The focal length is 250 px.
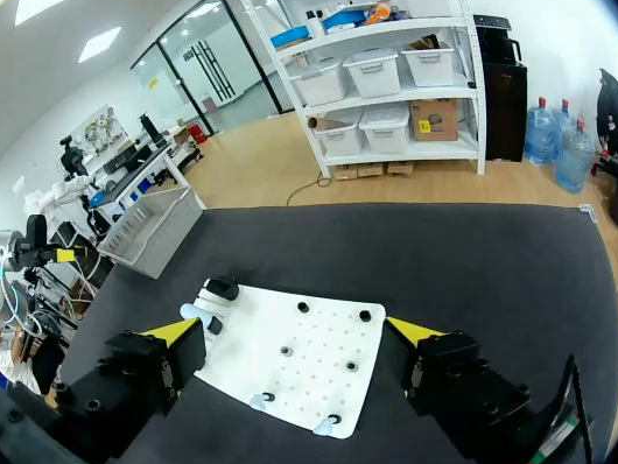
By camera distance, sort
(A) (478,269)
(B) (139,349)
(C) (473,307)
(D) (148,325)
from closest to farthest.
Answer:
(B) (139,349) → (C) (473,307) → (A) (478,269) → (D) (148,325)

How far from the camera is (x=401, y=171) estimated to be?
156.3 centimetres

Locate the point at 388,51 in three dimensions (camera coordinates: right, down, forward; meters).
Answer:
(0.468, -1.037, 1.086)

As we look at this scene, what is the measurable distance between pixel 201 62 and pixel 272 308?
430.5 cm

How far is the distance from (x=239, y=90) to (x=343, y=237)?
3949 mm

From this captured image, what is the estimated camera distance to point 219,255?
1.474ft

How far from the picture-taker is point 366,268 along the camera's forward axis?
1.040 feet

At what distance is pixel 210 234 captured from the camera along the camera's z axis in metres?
0.511

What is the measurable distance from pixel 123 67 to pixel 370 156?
511.0 cm

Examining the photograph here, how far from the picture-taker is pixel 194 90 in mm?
3503

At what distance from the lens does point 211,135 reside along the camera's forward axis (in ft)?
13.927

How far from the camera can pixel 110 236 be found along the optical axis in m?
0.596

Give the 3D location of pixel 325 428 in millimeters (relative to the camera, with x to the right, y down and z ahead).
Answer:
(19, 192, 185)

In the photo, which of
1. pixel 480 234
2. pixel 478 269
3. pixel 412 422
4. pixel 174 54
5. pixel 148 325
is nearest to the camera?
pixel 412 422

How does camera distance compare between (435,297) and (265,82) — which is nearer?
(435,297)

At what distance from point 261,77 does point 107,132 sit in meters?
2.923

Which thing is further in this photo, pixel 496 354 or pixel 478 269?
pixel 478 269

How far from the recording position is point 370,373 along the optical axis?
21.9cm

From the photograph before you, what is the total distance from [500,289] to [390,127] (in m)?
1.356

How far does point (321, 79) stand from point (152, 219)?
45.92 inches

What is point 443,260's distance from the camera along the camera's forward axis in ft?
0.916

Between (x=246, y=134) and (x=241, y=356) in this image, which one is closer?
(x=241, y=356)

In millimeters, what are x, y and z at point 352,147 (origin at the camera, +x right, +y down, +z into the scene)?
(302, -580, 1609)
